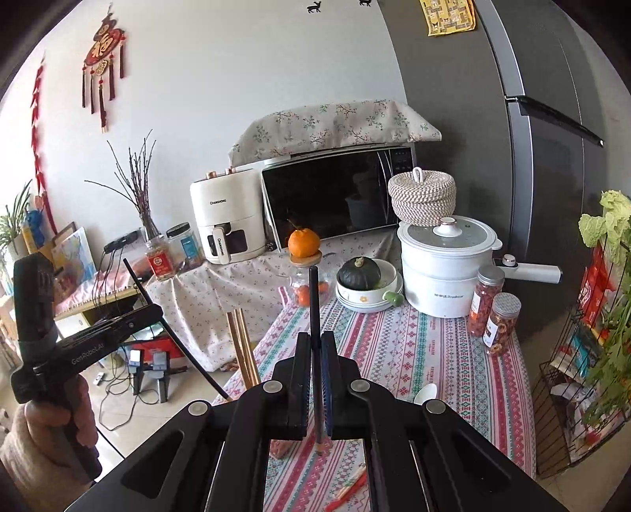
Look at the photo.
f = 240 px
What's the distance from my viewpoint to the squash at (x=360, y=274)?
55.8 centimeters.
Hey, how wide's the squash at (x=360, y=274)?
10.4 centimeters.
